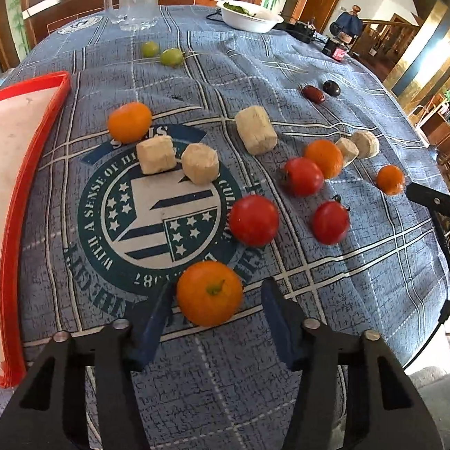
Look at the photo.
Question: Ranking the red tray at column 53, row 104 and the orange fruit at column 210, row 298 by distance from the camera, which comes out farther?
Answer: The red tray

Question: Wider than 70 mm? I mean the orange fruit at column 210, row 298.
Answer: Nope

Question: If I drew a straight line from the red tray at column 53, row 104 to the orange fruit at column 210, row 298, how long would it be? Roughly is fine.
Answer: 0.22 m

